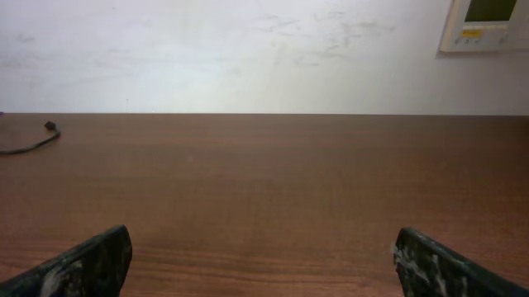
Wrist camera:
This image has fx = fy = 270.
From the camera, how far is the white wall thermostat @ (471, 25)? 51.7 cm.
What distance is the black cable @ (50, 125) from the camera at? 58.6 cm.
